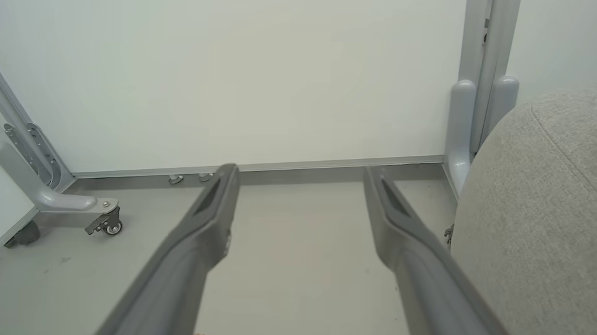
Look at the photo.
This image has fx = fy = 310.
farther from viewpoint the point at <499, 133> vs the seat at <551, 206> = point at <499, 133>
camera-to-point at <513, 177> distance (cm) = 26
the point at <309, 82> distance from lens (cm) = 57
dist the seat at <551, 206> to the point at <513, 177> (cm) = 5
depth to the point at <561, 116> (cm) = 25
